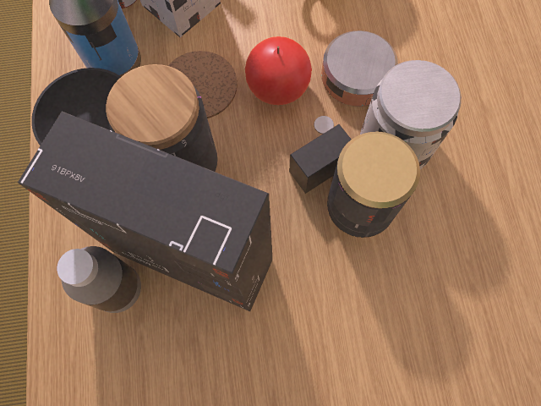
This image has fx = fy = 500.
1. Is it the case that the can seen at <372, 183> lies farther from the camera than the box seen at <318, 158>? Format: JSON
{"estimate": false}
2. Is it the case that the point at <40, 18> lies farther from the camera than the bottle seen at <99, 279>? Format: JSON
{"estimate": true}
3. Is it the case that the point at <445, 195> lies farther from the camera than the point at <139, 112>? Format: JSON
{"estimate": true}
